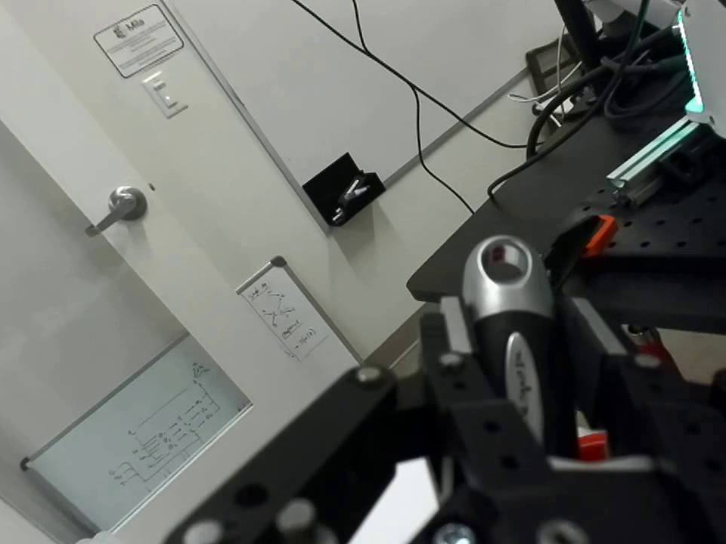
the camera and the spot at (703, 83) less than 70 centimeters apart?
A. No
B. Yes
B.
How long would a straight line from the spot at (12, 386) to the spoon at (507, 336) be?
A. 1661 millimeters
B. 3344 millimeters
A.
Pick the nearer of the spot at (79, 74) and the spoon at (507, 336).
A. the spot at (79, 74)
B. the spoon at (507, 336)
B.
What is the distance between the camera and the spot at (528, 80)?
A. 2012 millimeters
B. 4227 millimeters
A.
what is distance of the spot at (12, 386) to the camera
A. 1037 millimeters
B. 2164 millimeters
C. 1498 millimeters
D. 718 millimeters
C.
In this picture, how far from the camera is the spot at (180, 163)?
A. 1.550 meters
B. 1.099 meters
A.
